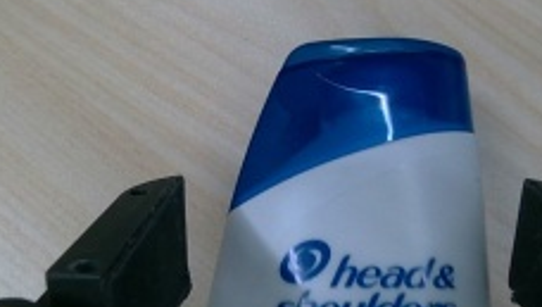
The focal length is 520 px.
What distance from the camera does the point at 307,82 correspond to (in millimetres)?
107

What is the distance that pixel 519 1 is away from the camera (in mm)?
148

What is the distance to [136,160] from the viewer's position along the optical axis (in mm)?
140

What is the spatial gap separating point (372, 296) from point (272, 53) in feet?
0.26

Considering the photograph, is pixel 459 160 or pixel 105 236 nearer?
pixel 105 236

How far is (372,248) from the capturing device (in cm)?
9.3

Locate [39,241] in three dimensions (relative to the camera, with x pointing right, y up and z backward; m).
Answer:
(-0.059, -0.023, -0.135)

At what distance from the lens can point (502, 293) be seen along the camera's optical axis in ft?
0.41

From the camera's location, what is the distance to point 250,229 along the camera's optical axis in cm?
10.1

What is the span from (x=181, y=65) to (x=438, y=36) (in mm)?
73

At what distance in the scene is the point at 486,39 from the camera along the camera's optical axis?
0.477 feet

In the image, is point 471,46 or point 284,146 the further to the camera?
point 471,46

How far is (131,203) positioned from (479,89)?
0.10 m

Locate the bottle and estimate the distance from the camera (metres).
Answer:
(355, 279), 0.092 metres

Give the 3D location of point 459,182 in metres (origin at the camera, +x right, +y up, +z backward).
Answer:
(0.037, -0.006, -0.098)

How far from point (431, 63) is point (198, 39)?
2.79 inches

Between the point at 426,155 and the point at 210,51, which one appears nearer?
the point at 426,155

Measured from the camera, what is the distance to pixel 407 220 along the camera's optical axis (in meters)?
0.09
